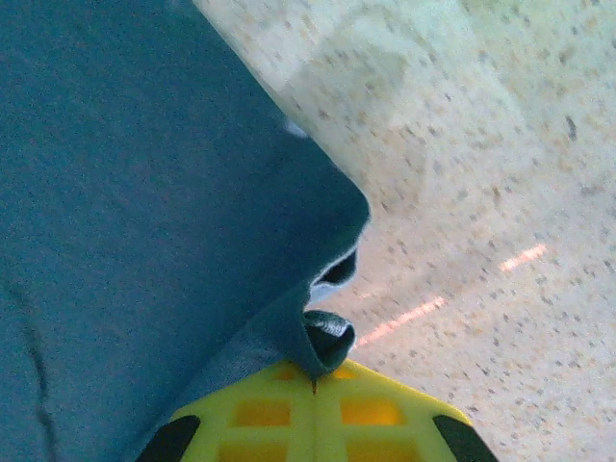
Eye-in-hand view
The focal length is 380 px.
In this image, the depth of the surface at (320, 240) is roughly 15.3 cm.
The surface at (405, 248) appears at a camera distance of 15.3 cm.
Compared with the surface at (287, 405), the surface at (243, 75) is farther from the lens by 6.7 cm.
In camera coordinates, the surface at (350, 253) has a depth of 15.3 cm.
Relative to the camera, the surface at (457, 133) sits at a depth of 13.5 cm.
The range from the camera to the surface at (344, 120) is 13.7 cm.
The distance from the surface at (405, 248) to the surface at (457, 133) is 4.8 cm.
